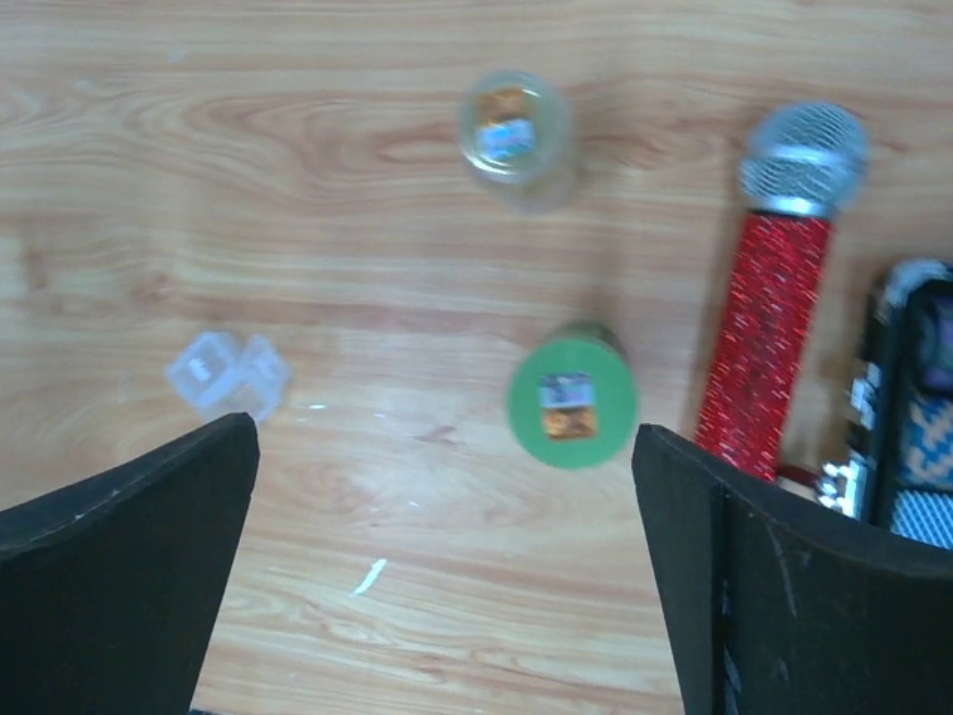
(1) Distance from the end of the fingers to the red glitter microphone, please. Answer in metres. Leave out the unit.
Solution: 0.214
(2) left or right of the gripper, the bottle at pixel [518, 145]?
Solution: right
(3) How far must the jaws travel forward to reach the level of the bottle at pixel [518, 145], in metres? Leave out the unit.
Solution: 0.133
